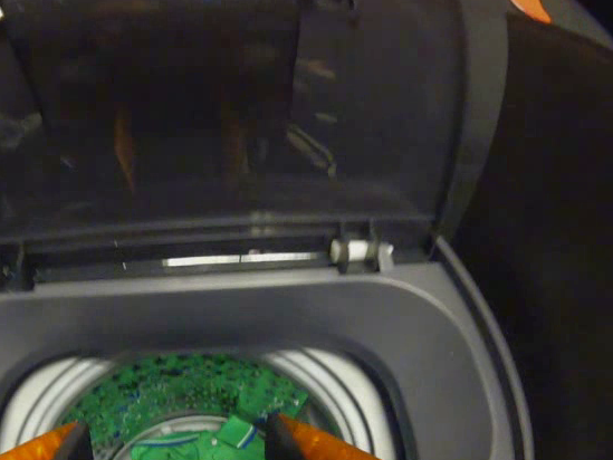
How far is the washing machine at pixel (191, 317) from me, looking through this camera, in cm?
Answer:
20.8 cm
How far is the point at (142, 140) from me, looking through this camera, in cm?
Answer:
17.6 cm
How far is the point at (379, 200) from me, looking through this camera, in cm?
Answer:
23.0 cm
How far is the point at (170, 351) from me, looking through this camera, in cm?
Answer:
22.1 cm
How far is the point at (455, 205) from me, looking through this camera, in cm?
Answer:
23.7 cm
